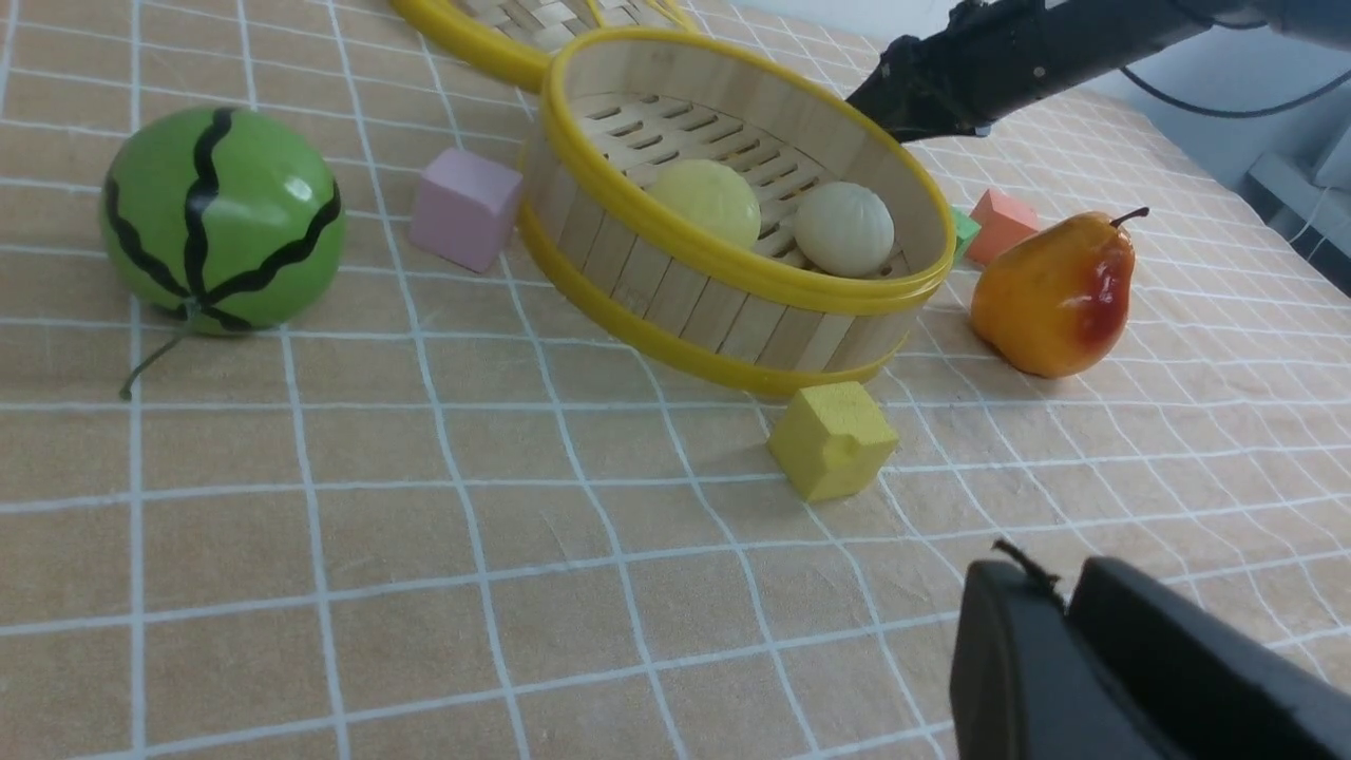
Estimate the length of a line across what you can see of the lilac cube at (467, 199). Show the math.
Physical span ≈ 4.7 cm
Edge pixels: (445, 257), (484, 158)
Apparent span = √((484 − 445)² + (257 − 158)²) = 106 px
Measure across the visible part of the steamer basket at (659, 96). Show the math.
Physical span ≈ 19.3 cm
Edge pixels: (539, 123), (917, 312)
Apparent span = √((917 − 539)² + (312 − 123)²) = 423 px
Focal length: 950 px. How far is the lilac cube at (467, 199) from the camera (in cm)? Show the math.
Distance from the camera = focal length × physical span ÷ apparent span = 950 × 4.7 ÷ 106 = 42.1 cm
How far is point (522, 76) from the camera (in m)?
0.556
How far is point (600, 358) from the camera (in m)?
0.416
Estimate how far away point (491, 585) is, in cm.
31.3
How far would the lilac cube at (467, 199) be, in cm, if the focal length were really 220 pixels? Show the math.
Distance from the camera = focal length × physical span ÷ apparent span = 220 × 4.7 ÷ 106 = 9.8 cm
